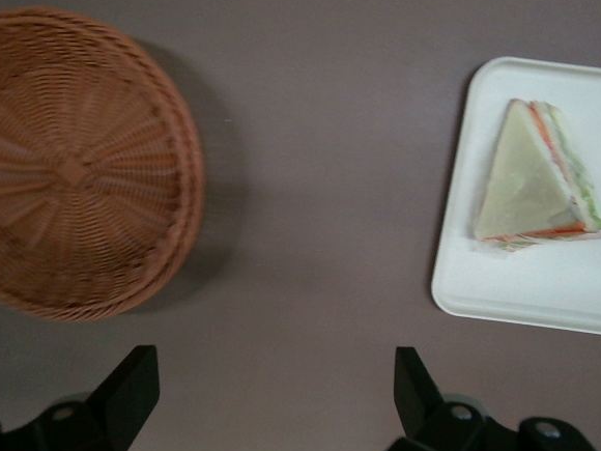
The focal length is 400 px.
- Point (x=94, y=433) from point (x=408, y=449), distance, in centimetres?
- roughly 7.2 centimetres
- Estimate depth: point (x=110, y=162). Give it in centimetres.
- The camera is 41.0 centimetres from point (x=110, y=162).
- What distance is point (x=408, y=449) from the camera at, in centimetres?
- 8.3 centimetres or so.
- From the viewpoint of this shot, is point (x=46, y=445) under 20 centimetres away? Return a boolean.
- True
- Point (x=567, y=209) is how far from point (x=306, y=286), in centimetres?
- Around 25.6 centimetres, point to point.
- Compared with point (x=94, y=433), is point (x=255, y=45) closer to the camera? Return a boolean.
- False
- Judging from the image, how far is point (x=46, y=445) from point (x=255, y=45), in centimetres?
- Straight line: 37.8 centimetres.
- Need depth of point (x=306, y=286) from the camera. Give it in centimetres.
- 44.2 centimetres or so.
